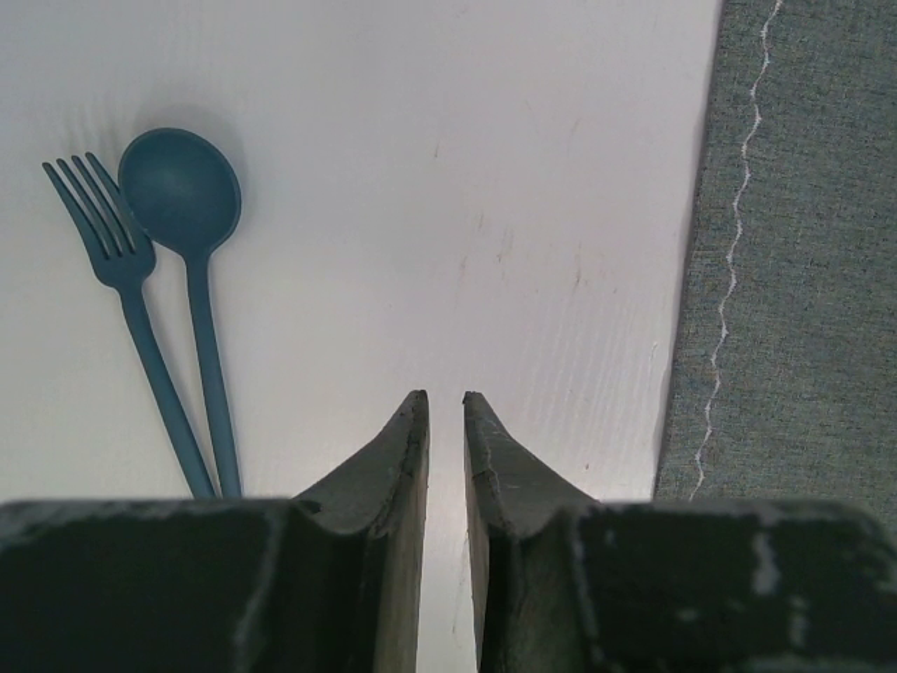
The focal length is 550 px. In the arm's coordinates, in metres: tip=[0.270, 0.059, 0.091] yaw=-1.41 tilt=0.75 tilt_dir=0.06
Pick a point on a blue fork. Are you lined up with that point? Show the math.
Blue fork: at (119, 248)
Where the gripper would land if lowered straight down: (428, 357)
Offset right in the image ≈ -0.117 m
Offset up in the image ≈ 0.045 m
Image right, in the arm's axes = (cos(yaw), sin(yaw)) = (cos(-1.41), sin(-1.41)) = (0.160, -0.987)
Image up, in the arm's axes = (-sin(yaw), cos(yaw)) = (0.987, 0.160)
Move = offset right × image right + offset up × image up = -0.117 × (0.160, -0.987) + 0.045 × (0.987, 0.160) = (0.026, 0.123) m
Goal = tip + move = (0.270, 0.059) + (0.026, 0.123) = (0.296, 0.182) m
Distance to move = √(0.026² + 0.123²) = 0.126 m
Lined up (within 0.02 m)? 0.126 ≥ 0.02, so no
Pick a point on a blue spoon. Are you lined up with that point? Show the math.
Blue spoon: at (178, 185)
Where the gripper would land if lowered straight down: (428, 357)
Offset right in the image ≈ -0.089 m
Offset up in the image ≈ 0.067 m
Image right, in the arm's axes = (cos(yaw), sin(yaw)) = (cos(-1.41), sin(-1.41)) = (0.160, -0.987)
Image up, in the arm's axes = (-sin(yaw), cos(yaw)) = (0.987, 0.160)
Move = offset right × image right + offset up × image up = -0.089 × (0.160, -0.987) + 0.067 × (0.987, 0.160) = (0.052, 0.099) m
Goal = tip + move = (0.270, 0.059) + (0.052, 0.099) = (0.322, 0.158) m
Distance to move = √(0.052² + 0.099²) = 0.112 m
Lined up (within 0.02 m)? 0.112 ≥ 0.02, so no
